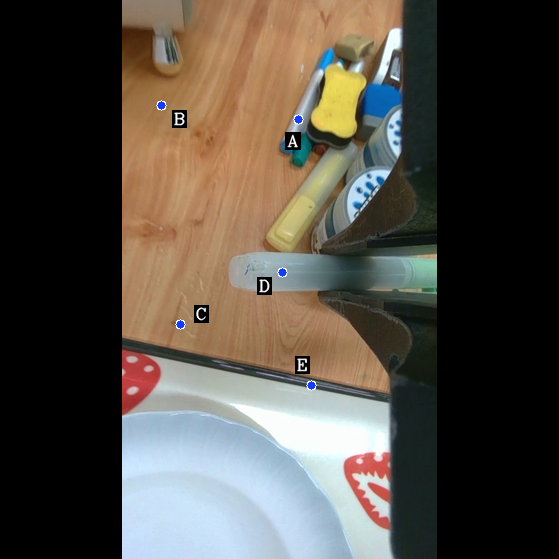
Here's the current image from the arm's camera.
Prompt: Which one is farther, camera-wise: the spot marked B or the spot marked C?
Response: the spot marked B

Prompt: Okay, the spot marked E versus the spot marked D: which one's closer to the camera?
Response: the spot marked D

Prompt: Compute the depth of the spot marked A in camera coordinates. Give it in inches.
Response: 11.3 in

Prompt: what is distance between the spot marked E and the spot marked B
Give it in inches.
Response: 9.8 in

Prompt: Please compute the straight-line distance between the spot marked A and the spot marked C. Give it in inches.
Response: 7.6 in

